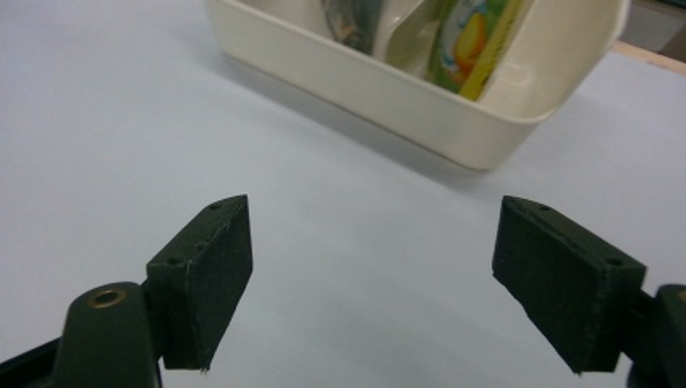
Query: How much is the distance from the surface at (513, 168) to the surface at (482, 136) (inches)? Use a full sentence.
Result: Taking depth into account, the surface at (513, 168) and the surface at (482, 136) are 2.0 inches apart.
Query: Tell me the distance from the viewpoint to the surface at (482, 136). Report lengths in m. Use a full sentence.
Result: From the lens, the surface at (482, 136) is about 0.178 metres away.
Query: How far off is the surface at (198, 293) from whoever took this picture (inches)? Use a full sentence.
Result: Along the camera's viewing axis, the surface at (198, 293) is 2.6 inches out.
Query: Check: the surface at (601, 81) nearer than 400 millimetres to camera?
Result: yes
